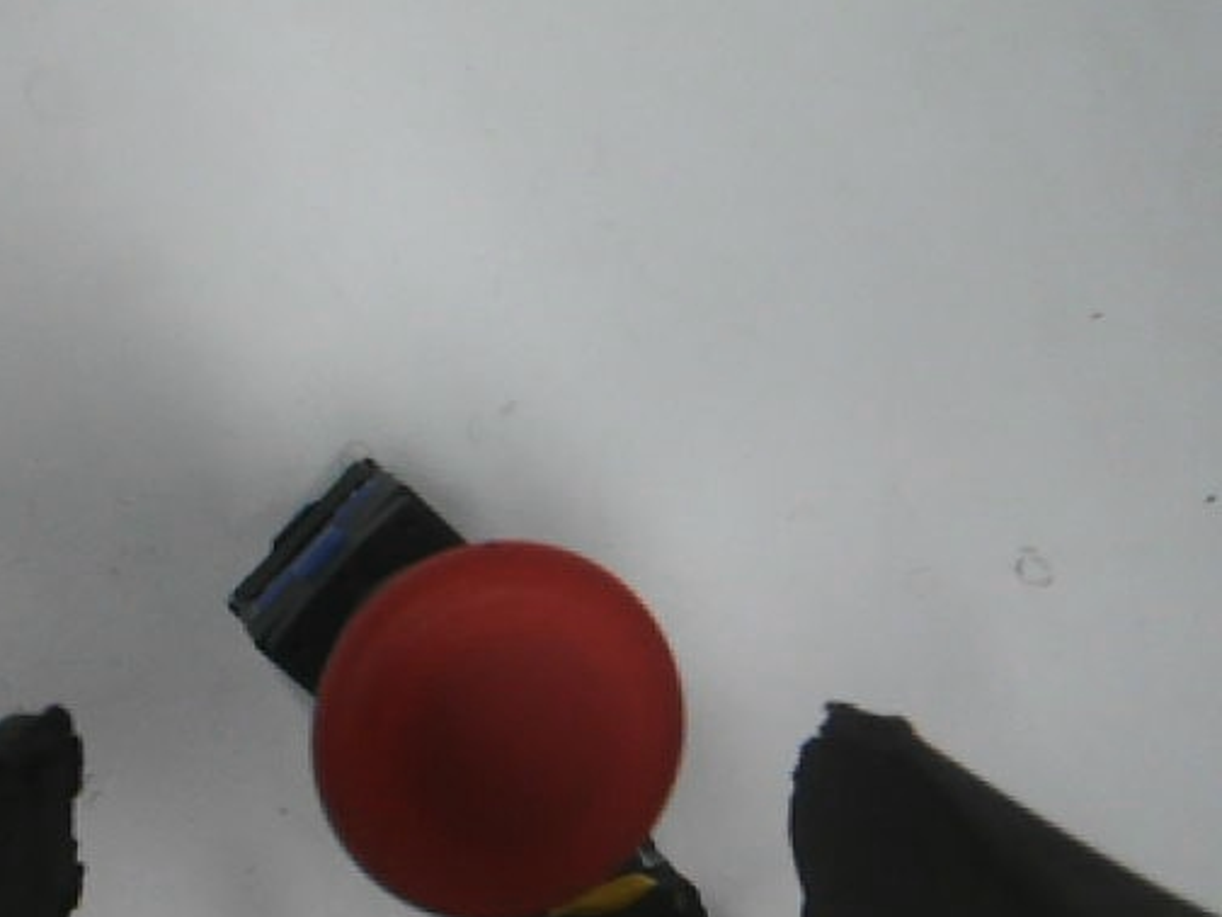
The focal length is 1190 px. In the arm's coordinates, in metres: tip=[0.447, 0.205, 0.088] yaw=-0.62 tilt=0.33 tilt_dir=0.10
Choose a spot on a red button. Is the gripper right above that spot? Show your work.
Red button: pixel (498, 726)
Spot straight below the gripper: (434, 851)
Error right in the picture ≈ 0.007 m
Error up in the picture ≈ 0.013 m
Picture right, in the arm's axes = (cos(yaw), sin(yaw)) = (cos(-0.62), sin(-0.62)) = (0.814, -0.581)
Picture up, in the arm's axes = (-sin(yaw), cos(yaw)) = (0.581, 0.814)
Move = error right × picture right + error up × picture up = 0.007 × (0.814, -0.581) + 0.013 × (0.581, 0.814) = (0.013, 0.007) m
New position = tip + move = (0.447, 0.205) + (0.013, 0.007) = (0.460, 0.212) m
Length of the move = √(0.013² + 0.007²) = 0.015 m
Lined up (within 0.02 m)? 0.015 < 0.02, so yes
